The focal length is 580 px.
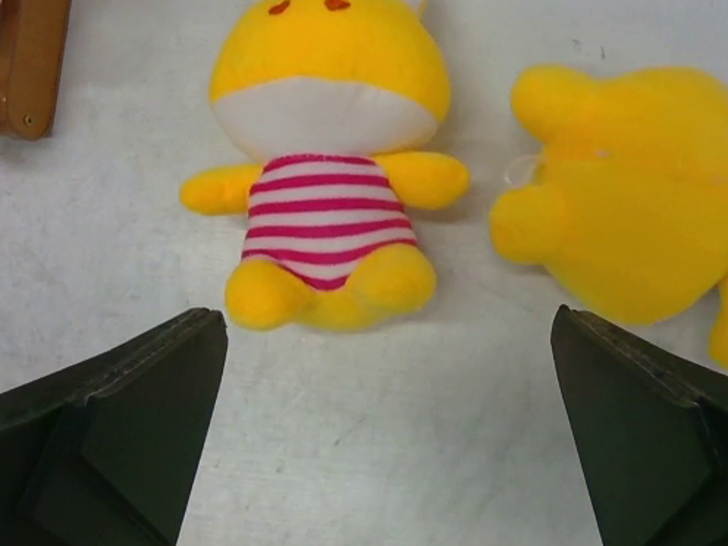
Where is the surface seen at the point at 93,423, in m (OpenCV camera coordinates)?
(-0.040, 0.022, 0.088)

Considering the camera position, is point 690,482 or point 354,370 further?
point 354,370

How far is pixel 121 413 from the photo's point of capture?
9.7cm

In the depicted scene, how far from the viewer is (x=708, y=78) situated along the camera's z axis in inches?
9.98

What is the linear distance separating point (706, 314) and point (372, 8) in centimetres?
23.6

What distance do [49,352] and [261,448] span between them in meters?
0.142

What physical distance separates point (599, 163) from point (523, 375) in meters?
0.126

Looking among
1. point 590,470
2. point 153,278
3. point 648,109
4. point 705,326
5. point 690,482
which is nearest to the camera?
point 690,482

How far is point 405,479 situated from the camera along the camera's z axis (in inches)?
12.70

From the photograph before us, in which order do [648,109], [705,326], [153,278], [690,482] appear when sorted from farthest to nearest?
1. [153,278]
2. [705,326]
3. [648,109]
4. [690,482]

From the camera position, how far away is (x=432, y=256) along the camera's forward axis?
326 millimetres

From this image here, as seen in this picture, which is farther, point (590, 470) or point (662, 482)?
point (590, 470)

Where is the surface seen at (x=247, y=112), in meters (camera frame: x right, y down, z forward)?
(-0.055, -0.076, 0.271)

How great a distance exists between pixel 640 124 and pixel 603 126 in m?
0.015

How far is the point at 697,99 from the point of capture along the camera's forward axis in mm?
242

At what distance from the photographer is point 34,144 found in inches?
14.32

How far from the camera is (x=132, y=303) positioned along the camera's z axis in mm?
349

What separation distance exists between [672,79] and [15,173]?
0.377 metres

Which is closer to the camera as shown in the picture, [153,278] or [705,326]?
[705,326]

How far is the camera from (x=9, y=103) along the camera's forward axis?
32.6cm

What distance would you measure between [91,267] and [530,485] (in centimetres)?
28.3

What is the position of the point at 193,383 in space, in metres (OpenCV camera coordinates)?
(-0.037, 0.024, 0.130)

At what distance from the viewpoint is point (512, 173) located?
0.262 metres
